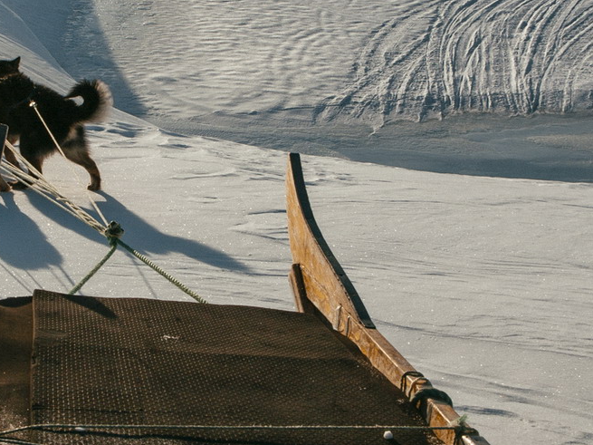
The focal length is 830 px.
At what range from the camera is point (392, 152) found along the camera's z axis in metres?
9.83

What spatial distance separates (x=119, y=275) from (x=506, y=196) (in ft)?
12.4

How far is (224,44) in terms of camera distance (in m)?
13.1

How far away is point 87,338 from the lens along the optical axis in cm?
288

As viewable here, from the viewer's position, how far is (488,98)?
11.6m

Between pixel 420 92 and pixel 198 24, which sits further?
pixel 198 24

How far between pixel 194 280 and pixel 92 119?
1652 millimetres

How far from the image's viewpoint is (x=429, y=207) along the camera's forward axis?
683 centimetres

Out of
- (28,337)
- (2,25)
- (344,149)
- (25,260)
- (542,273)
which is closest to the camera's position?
(28,337)

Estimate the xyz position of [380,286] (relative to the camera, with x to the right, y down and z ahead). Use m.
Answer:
(0.48, 0.36, 5.14)

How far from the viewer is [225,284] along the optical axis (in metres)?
4.85

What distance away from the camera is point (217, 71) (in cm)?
1197

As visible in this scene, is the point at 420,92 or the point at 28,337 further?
the point at 420,92

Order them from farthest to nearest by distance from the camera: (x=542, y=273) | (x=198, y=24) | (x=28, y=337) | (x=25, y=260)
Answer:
(x=198, y=24) → (x=542, y=273) → (x=25, y=260) → (x=28, y=337)

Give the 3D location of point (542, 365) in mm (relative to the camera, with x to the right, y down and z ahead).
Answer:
(1145, 659, 4271)

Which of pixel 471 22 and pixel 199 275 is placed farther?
pixel 471 22

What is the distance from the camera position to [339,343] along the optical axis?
3.35 metres

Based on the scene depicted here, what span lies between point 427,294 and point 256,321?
6.03 ft

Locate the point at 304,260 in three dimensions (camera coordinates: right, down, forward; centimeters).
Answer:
(3, 17, 397)

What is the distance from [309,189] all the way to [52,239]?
263 cm

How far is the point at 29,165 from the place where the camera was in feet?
18.0

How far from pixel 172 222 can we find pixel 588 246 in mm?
2905

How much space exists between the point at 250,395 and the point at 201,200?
12.4ft
